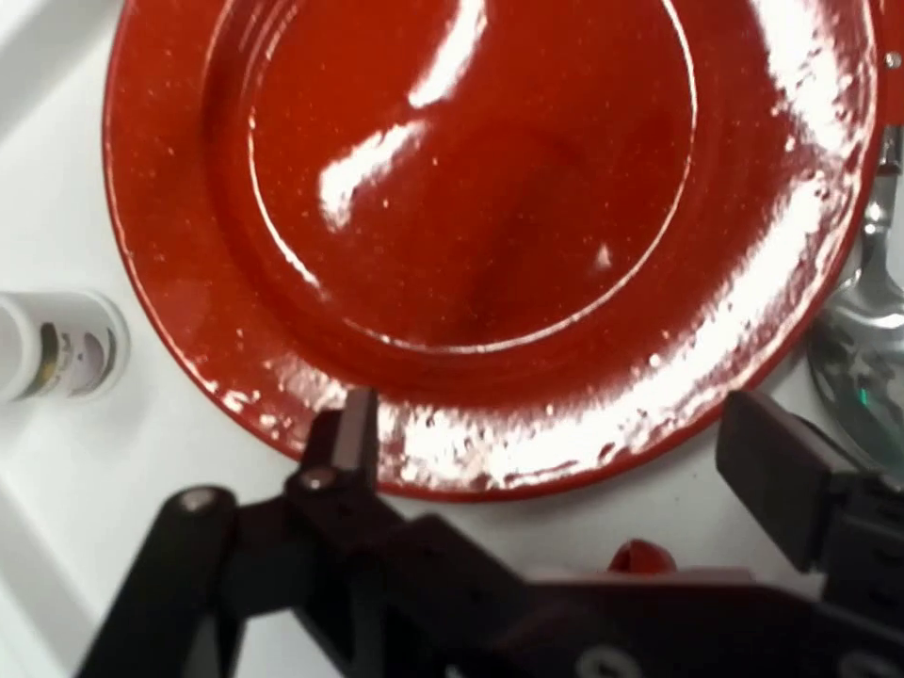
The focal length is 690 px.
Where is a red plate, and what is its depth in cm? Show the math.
Position in the image: (486, 205)
Endpoints: (121, 250), (846, 250)
Size in the image = 846 - 121 = 725 px
Actual size: about 23.9 cm
Depth = focal length * actual size / size in the image = 690 * 23.9 / 725 = 22.7 cm
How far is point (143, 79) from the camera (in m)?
0.255
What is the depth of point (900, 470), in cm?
20.1
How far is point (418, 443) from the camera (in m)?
0.231
